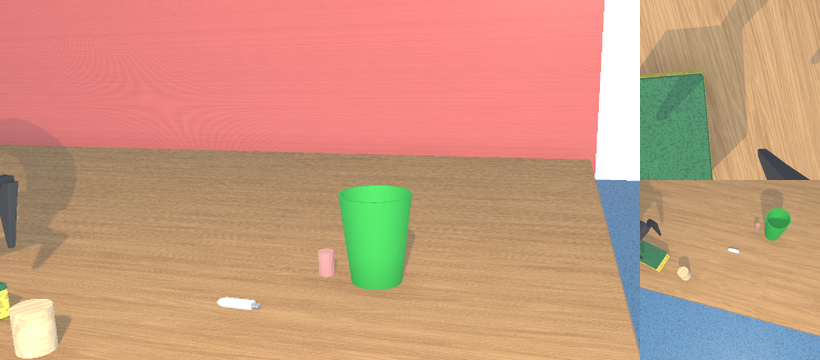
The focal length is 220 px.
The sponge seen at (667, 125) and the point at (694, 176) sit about 5.1cm from each other.
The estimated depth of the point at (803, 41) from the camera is 21.5cm.
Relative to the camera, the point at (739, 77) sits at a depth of 21.5cm.
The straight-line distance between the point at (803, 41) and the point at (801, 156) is 11.5cm.
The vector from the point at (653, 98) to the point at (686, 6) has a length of 8.9cm.
